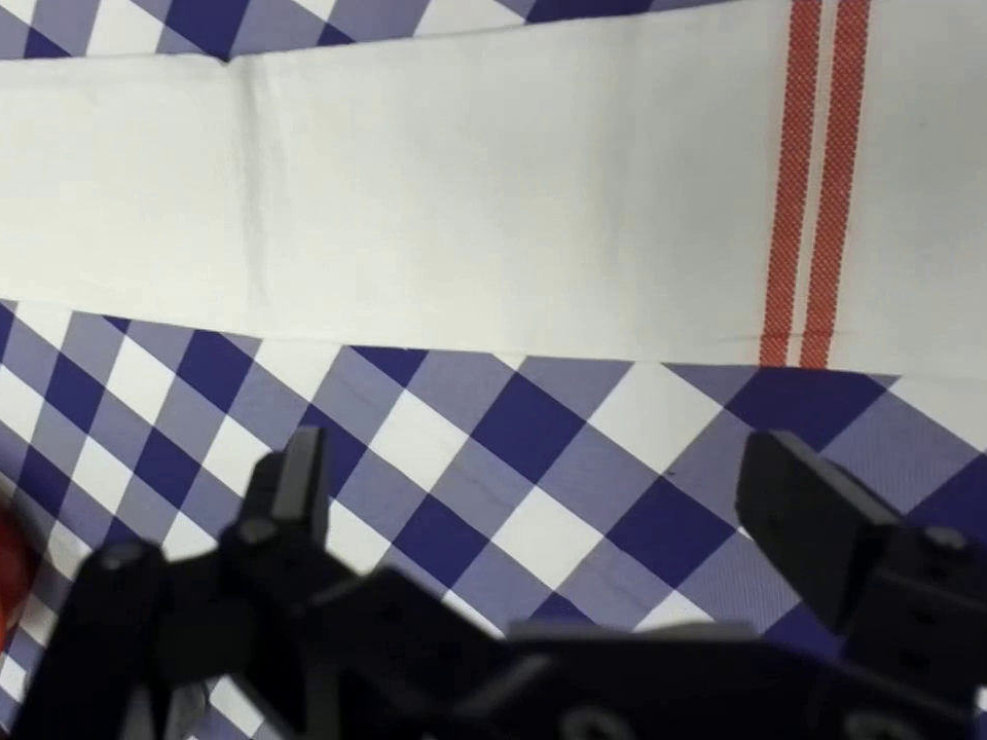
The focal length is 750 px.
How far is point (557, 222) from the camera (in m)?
0.330
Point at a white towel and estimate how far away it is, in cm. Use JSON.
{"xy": [720, 183], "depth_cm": 30.0}
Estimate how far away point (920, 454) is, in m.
0.306
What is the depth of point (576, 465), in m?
0.368
